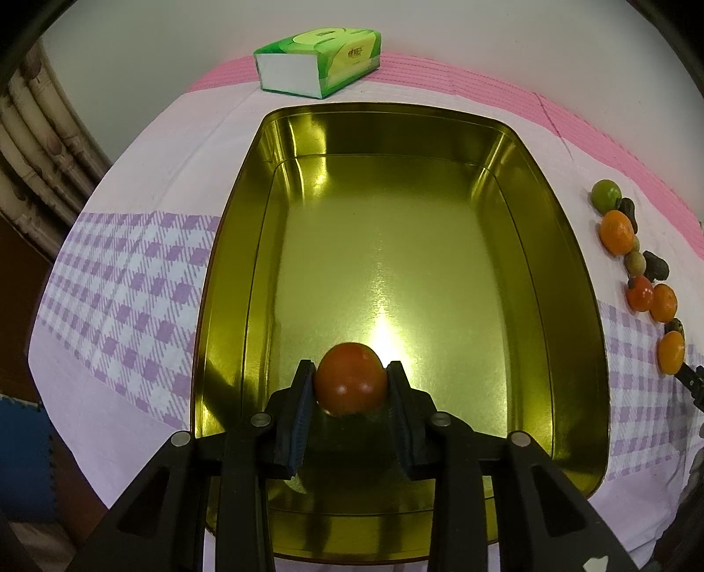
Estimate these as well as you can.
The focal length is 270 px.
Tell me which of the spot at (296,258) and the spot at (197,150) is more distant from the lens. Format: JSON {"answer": "spot at (197,150)"}
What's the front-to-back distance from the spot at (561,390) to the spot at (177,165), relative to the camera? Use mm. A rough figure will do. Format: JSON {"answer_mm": 86}
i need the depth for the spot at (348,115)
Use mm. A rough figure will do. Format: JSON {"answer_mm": 152}
